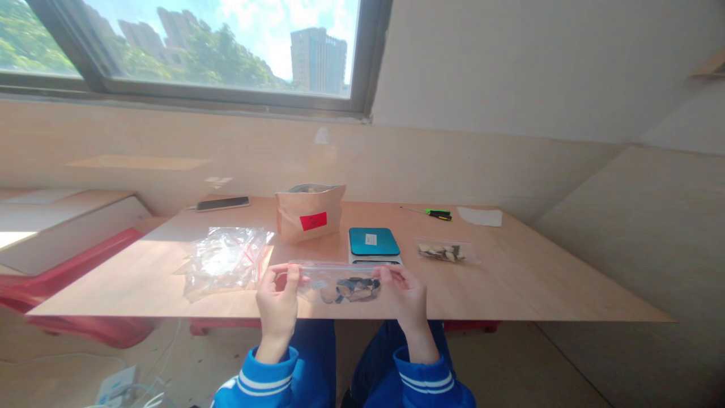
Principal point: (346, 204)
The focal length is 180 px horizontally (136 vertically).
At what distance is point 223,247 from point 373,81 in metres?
0.688

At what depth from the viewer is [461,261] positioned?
18.65 inches

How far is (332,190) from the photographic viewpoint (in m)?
0.413

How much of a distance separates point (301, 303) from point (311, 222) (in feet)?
0.731

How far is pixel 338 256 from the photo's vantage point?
0.469 m

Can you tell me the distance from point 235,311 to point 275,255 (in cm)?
16.5

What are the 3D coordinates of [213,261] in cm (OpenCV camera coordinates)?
(-29.6, 16.8, 40.3)

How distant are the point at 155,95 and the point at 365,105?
56.9 centimetres

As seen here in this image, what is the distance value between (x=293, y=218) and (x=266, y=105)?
1.473 feet

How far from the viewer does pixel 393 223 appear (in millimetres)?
622

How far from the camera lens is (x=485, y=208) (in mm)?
756

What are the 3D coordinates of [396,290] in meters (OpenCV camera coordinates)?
(0.074, 0.167, 0.266)

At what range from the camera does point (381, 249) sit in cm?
47.4

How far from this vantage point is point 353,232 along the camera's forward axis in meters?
0.530

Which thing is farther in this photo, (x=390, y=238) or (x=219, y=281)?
(x=390, y=238)

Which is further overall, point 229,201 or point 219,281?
point 229,201

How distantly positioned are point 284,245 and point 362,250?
0.712 feet

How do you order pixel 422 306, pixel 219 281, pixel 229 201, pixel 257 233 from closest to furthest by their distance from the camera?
pixel 422 306 → pixel 219 281 → pixel 257 233 → pixel 229 201

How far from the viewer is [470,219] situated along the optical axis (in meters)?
0.680

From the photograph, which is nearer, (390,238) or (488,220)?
(390,238)

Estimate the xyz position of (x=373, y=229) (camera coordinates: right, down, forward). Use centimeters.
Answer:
(8.3, 9.9, 54.6)

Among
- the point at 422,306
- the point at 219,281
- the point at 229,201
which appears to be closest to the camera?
the point at 422,306

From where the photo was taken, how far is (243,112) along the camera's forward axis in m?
0.525
